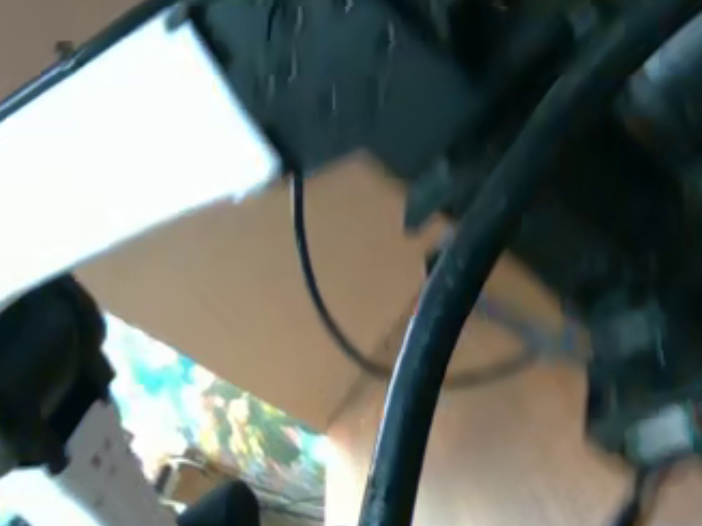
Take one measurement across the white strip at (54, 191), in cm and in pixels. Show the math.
True span ≈ 4.8 cm
Opposite edges: (7, 118), (95, 254)
Span in the image = √((95 - 7)² + (254 - 118)²) = 162 px
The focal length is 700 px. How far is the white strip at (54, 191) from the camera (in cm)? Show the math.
Distance from the camera = focal length × true span / span in the image = 700 × 4.8 / 162 = 20.7 cm
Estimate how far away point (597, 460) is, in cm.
43.6
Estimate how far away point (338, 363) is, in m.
1.05
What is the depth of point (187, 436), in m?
3.09
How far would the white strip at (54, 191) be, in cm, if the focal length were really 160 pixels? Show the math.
Distance from the camera = focal length × true span / span in the image = 160 × 4.8 / 162 = 4.7 cm
